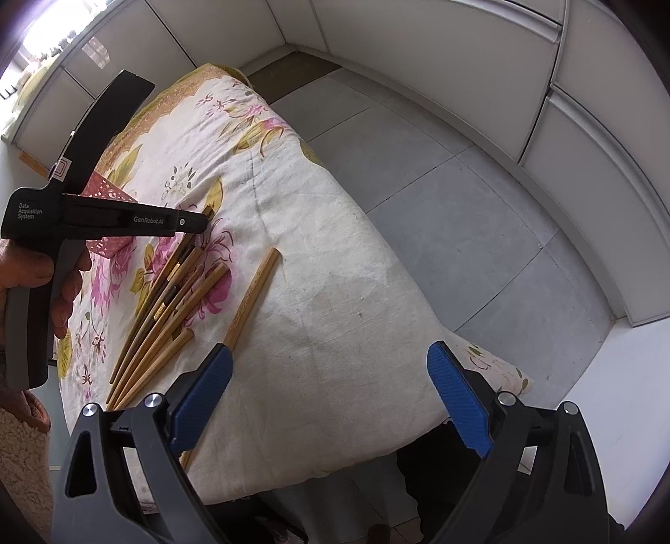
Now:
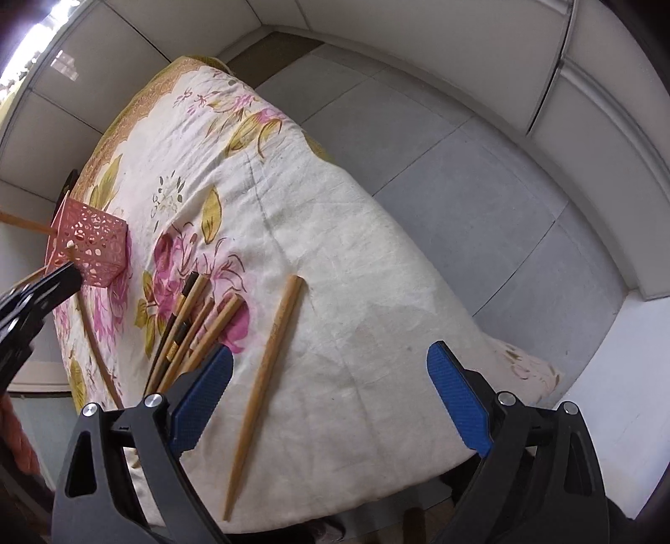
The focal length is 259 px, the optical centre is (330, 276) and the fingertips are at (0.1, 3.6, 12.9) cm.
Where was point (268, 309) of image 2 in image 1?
[247, 276]
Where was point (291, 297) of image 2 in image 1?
[267, 266]
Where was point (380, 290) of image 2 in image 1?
[340, 264]
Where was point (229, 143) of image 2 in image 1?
[237, 143]
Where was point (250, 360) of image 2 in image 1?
[224, 319]
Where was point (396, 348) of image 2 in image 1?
[349, 313]
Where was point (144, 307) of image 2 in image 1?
[142, 275]
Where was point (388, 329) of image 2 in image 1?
[344, 296]
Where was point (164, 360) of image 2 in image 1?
[151, 319]
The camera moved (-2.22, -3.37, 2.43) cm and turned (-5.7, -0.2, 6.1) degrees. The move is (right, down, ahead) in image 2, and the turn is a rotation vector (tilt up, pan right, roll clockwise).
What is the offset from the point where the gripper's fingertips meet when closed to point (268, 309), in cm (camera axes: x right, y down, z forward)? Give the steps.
Match in image 1: (247, 276)
Lens distortion: small
Without the rotation = (247, 276) rotated by (5.7, 0.2, -6.1) degrees = (247, 259)
Disparity in y = 259 - 309 = -50 px
Pixels from centre = 259 - 276 = -17 px
Depth = (focal length × move down - pixels from centre × move ahead) / disparity = (259 × (-3.37) - (-17) × 2.43) / (-50) = (-872.83 - (-41.31)) / (-50) = -831.52 / (-50) = 16.6 cm
Right of the camera = (x - centre x) × depth / focal length = (268 - 330) × 16.6 / 259 = -4.0 cm
Down from the camera = (y - centre y) × depth / focal length = (309 - 276) × 16.6 / 259 = 2.1 cm
Offset = (right, down, depth) - fingertips = (-4.0, 2.1, 16.6) - (0.1, 3.6, 12.9) = (-4.1, -1.5, 3.7) cm
Would closing now pinch that exact spot? no
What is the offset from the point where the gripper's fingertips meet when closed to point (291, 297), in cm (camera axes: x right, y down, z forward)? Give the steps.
Match in image 1: (267, 266)
Lens distortion: small
Without the rotation = (267, 266) rotated by (5.7, 0.2, -6.1) degrees = (265, 247)
Disparity in y = 247 - 297 = -50 px
Pixels from centre = 247 - 276 = -29 px
Depth = (focal length × move down - pixels from centre × move ahead) / disparity = (259 × (-3.37) - (-29) × 2.43) / (-50) = (-872.83 - (-70.47)) / (-50) = -802.36 / (-50) = 16.0 cm
Right of the camera = (x - centre x) × depth / focal length = (291 - 330) × 16.0 / 259 = -2.4 cm
Down from the camera = (y - centre y) × depth / focal length = (297 - 276) × 16.0 / 259 = 1.3 cm
Offset = (right, down, depth) - fingertips = (-2.4, 1.3, 16.0) - (0.1, 3.6, 12.9) = (-2.5, -2.3, 3.1) cm
Would closing now pinch that exact spot? no
